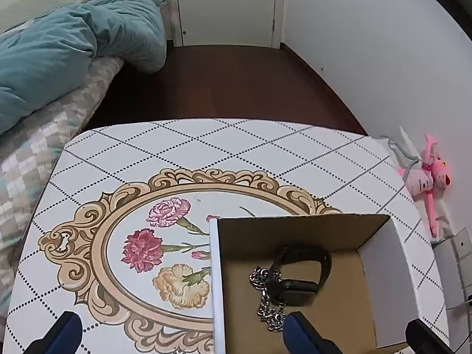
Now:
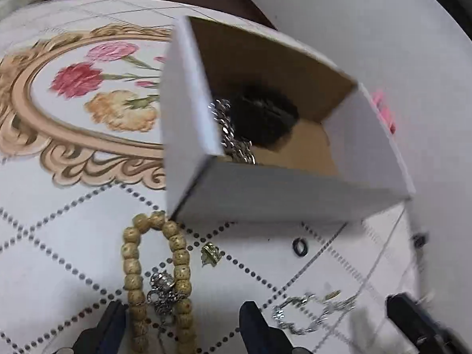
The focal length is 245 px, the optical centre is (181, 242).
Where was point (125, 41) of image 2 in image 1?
[179, 196]
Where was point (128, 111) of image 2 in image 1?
[186, 289]
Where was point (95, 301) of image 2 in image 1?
out of view
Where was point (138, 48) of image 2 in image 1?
[191, 205]
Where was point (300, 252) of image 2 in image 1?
out of view
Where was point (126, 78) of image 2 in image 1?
[183, 249]
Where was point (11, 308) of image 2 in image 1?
out of view
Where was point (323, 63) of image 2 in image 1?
[351, 215]
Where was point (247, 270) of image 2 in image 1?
out of view
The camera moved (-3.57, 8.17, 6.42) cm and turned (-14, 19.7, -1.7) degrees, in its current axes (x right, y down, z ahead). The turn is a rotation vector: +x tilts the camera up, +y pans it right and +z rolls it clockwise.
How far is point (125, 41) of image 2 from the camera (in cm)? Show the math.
In image 1: (179, 196)
Lens distortion: too large to triangulate
Depth ≈ 17.8 cm
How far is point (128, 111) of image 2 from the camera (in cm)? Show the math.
In image 1: (186, 289)
Lens distortion: too large to triangulate
Depth ≈ 15.7 cm
